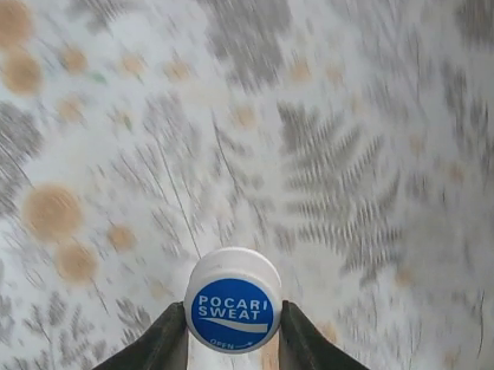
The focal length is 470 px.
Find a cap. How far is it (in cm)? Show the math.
Pixel: (232, 302)
Opposite edges: (233, 247), (233, 352)
Span in pixels = 352 - 247 = 105 px
Actual span: about 3.2 cm
Distance from the camera = focal length * actual span / span in pixels = 470 * 3.2 / 105 = 14.3 cm
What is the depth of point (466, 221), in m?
0.378
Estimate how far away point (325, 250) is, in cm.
36.5
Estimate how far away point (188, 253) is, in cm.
35.3
